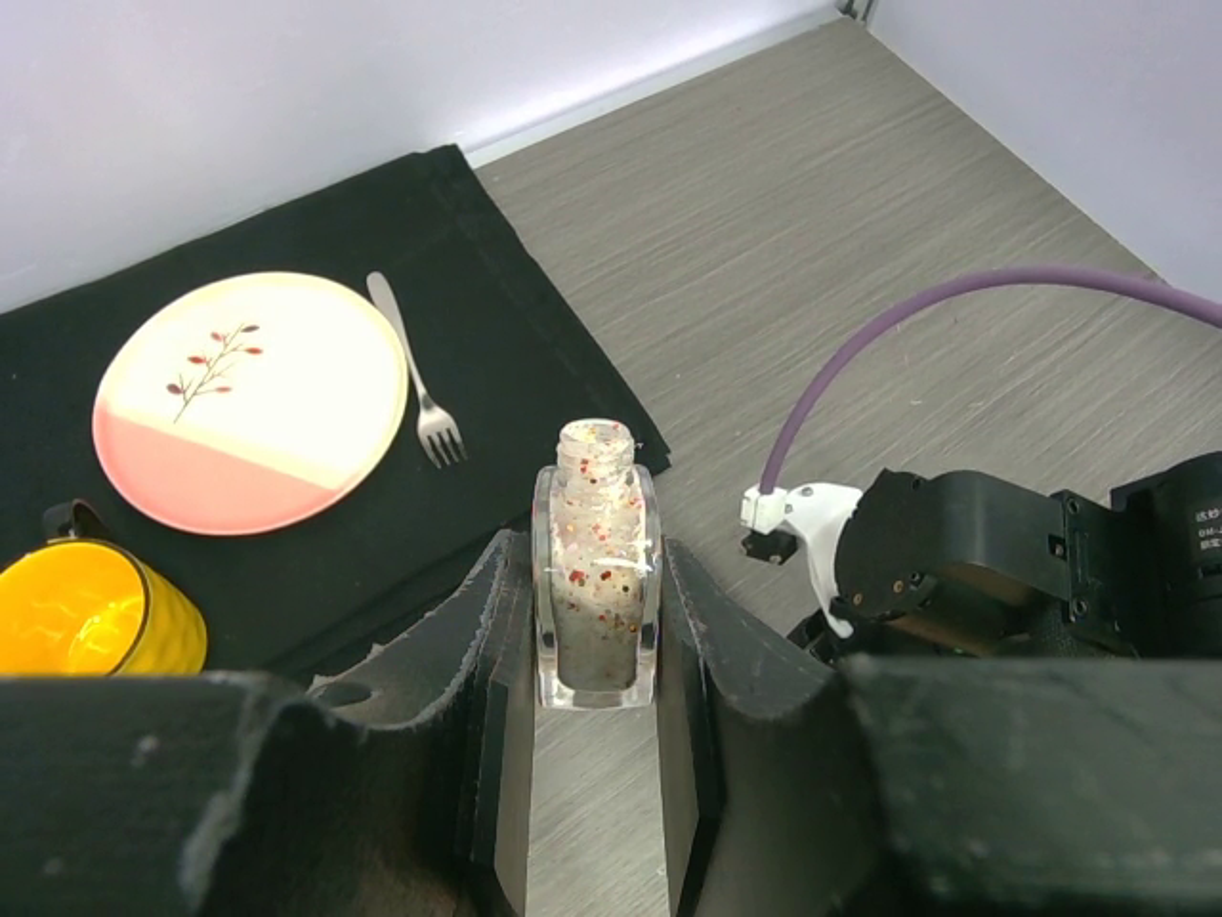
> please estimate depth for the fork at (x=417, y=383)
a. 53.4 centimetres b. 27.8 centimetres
a.
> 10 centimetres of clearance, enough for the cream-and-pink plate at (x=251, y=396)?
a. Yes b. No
b.
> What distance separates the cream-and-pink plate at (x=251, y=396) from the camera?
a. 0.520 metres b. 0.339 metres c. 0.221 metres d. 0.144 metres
a.
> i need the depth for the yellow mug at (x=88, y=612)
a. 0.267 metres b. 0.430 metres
b.
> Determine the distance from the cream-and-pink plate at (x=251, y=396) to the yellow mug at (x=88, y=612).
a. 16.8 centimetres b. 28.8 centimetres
a.
